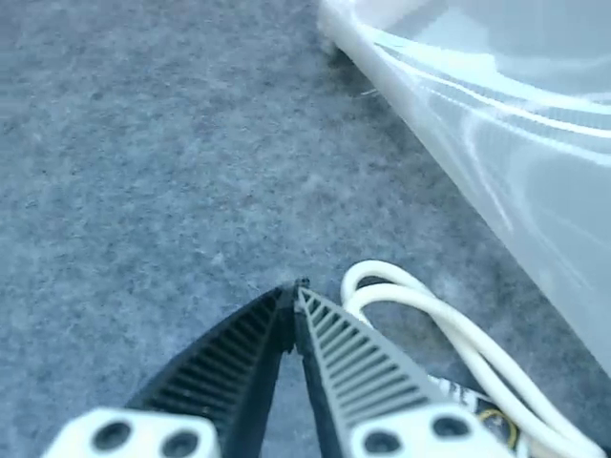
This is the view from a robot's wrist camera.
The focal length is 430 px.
Q: Judging by depth only, is pixel <452, 304> nearer to the viewer than pixel <109, 175>? (Y/N)
A: Y
Q: Pixel <569, 272> to pixel <452, 304>, how far?
A: approximately 1.7 inches
Q: Depth reading at pixel <542, 324>?
A: approximately 6.0 inches
Q: Quick one: pixel <31, 117> or pixel <571, 221>, which is farther out from the camera?
A: pixel <31, 117>
Q: Tell me the distance between the camera and pixel <569, 272>.
A: approximately 6.3 inches
Q: Camera distance of pixel <18, 385>?
A: approximately 6.8 inches
